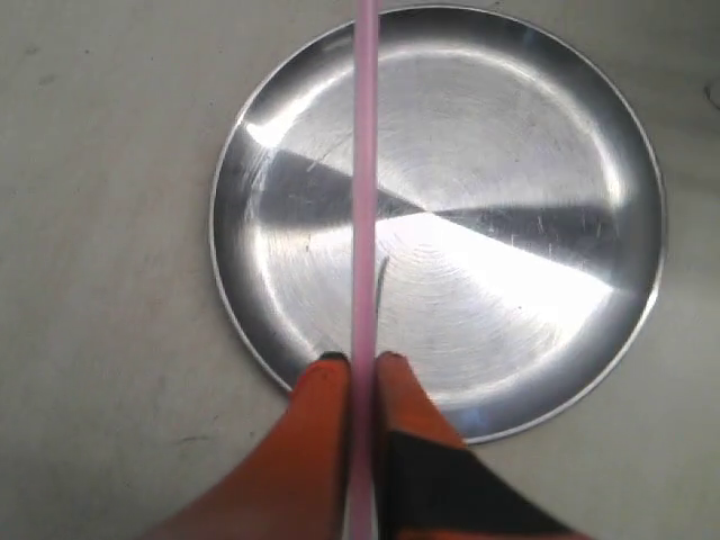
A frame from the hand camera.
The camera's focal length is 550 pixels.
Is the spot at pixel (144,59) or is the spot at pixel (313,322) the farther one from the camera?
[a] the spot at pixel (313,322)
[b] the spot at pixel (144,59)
[b] the spot at pixel (144,59)
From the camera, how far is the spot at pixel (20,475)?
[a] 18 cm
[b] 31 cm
[b] 31 cm
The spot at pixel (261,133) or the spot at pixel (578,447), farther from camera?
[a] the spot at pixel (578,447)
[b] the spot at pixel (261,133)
[b] the spot at pixel (261,133)
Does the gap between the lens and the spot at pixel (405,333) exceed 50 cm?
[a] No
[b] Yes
[a] No
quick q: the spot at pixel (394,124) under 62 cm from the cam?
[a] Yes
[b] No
[a] Yes
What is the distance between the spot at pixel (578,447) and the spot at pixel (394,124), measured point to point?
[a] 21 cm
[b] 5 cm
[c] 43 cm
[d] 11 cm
[a] 21 cm
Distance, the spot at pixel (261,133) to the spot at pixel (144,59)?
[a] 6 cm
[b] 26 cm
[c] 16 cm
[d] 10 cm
[d] 10 cm
